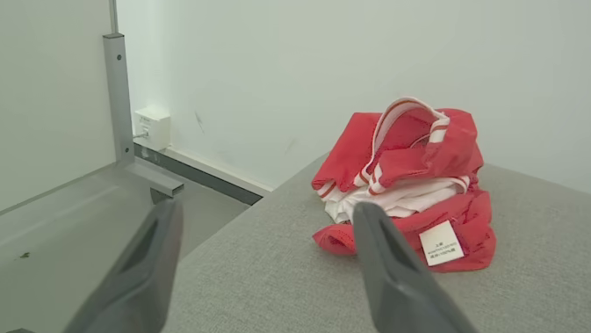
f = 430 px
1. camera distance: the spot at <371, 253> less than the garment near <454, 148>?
yes
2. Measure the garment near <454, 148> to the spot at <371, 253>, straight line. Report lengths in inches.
approx. 11.9 inches
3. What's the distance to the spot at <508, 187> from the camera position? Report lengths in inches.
approx. 19.3 inches
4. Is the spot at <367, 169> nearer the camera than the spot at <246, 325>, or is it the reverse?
the spot at <246, 325>
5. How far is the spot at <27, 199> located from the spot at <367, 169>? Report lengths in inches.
approx. 29.3 inches
